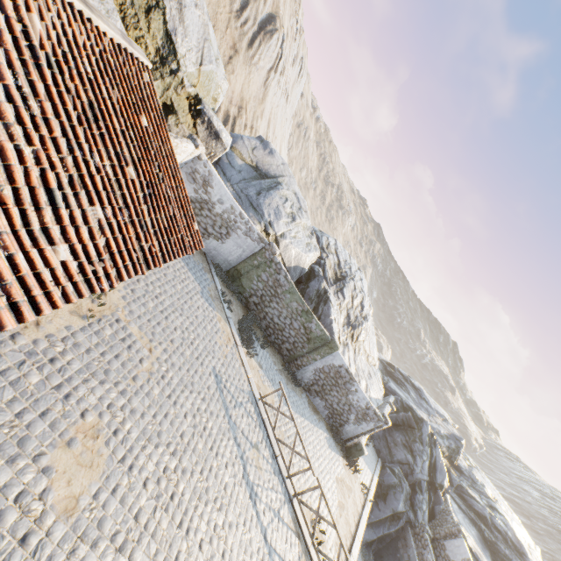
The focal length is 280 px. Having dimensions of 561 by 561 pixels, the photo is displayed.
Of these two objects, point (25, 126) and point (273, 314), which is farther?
point (273, 314)

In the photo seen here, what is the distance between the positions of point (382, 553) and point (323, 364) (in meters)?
15.2

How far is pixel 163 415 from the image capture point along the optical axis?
7.31m

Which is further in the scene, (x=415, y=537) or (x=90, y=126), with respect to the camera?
(x=415, y=537)

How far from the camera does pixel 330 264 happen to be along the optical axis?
76.3ft

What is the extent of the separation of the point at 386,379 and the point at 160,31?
33482mm

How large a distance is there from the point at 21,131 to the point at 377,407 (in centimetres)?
2493

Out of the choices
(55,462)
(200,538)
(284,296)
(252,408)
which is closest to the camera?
(55,462)

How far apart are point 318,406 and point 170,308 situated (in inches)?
447

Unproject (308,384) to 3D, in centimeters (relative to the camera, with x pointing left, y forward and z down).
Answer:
(-167, 1647, 610)

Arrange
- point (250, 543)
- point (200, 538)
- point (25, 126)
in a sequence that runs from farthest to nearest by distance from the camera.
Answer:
point (250, 543), point (200, 538), point (25, 126)

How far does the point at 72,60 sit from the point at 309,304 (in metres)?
15.3

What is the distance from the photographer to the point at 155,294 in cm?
957

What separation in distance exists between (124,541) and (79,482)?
138 cm

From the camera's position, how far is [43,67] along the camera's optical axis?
3.51m

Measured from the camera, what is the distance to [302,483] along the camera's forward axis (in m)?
11.3

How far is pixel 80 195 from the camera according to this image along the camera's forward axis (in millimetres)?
3699

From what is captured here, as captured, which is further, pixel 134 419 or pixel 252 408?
pixel 252 408

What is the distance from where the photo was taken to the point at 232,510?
300 inches

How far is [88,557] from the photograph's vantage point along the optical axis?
4.62 m

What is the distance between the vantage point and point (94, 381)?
6.21 metres

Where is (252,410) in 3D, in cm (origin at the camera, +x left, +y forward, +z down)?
(111, 1089, 505)

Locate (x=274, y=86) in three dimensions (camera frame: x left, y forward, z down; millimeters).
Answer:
(764, 37625, -26044)
